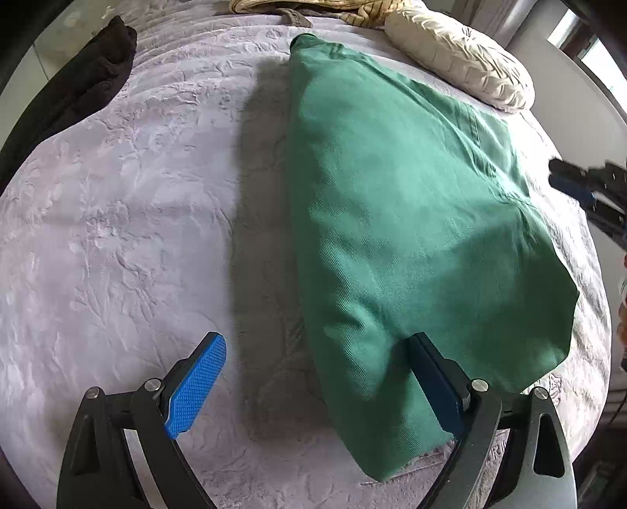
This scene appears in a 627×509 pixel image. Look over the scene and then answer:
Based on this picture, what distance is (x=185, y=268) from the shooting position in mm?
163

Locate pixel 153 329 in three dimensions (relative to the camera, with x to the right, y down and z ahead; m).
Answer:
(-0.118, 0.046, 0.147)

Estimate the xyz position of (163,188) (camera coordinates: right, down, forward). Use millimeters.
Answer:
(-128, -68, 171)

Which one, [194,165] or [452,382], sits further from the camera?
[194,165]

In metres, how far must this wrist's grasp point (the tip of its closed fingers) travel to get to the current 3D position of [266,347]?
0.04

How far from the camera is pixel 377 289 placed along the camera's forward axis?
5.03 inches

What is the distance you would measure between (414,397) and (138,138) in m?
0.32

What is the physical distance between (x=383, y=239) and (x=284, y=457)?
163 mm

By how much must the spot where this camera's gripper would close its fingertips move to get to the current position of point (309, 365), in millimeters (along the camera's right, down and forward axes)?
(-2, 33, 25)

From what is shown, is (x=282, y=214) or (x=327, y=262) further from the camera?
(x=282, y=214)

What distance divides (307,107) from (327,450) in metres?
0.26

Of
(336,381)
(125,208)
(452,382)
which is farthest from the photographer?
(125,208)

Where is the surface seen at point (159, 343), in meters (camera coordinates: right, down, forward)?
(-0.112, 0.056, 0.144)

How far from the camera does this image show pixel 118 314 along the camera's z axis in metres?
0.14

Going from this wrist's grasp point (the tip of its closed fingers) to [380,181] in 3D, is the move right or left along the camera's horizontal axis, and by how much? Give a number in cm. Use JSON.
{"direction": "right", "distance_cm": 4.3}

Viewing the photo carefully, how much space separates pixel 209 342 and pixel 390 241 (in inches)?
4.52

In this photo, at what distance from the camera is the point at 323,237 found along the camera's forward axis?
0.13 m

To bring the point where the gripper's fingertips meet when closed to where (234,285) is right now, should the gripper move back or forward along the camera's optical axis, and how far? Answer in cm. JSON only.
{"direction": "forward", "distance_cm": 3.5}

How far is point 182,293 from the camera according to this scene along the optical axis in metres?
0.16

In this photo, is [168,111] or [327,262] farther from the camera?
[168,111]

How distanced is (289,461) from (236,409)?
0.06 m

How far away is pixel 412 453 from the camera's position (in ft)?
0.32

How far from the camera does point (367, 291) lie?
0.12 m

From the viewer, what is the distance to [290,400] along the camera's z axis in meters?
0.15

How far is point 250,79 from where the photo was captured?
0.21 m

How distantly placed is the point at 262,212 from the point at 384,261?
0.10 m

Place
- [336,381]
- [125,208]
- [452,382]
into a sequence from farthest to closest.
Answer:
[125,208] > [336,381] > [452,382]
